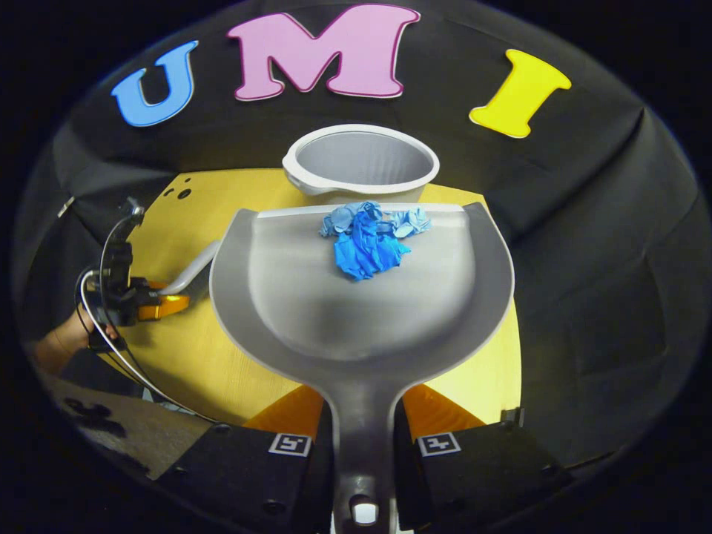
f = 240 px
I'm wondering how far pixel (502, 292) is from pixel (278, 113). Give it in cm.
About 60.2 cm, straight-line.
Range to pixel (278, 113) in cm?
It's roughly 43.4 cm from the lens.
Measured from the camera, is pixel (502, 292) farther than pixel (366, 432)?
Yes.
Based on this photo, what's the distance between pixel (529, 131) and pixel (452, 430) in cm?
About 64.3 cm apart.
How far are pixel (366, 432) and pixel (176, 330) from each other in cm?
They're about 48.1 cm apart.
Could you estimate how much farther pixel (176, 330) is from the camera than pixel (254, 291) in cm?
19.9 cm more distance.
